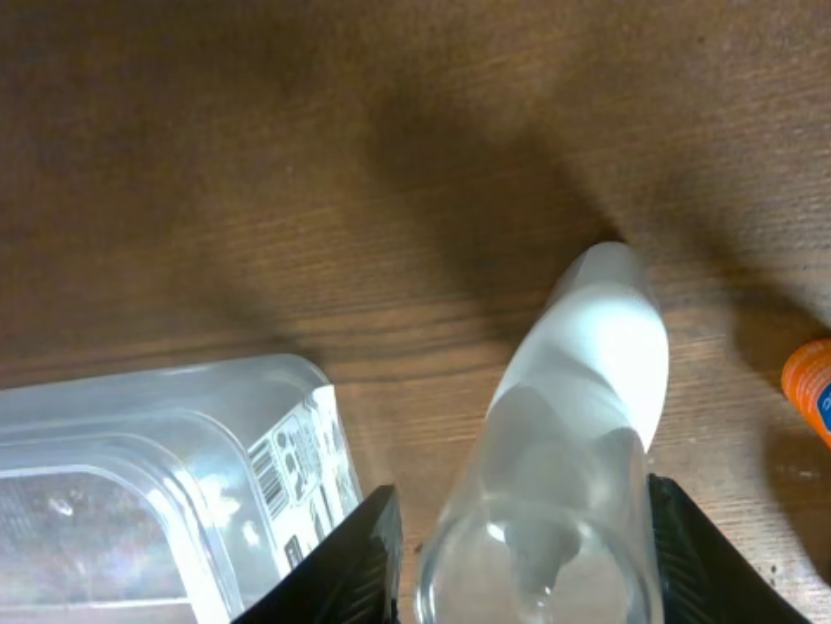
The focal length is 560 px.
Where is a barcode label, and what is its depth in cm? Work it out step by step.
Location: (274, 494)
Edge pixels: (257, 446), (280, 510)
Apparent size = √((280 - 257)² + (510 - 446)²) = 68 px
Physical size ≈ 2.1 cm
Distance = focal length × physical size / apparent size = 560 × 2.1 / 68 = 17.3 cm
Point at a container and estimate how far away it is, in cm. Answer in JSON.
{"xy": [154, 484], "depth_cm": 12.3}
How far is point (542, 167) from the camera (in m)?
0.192
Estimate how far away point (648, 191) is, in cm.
18.9
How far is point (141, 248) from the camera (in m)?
0.222
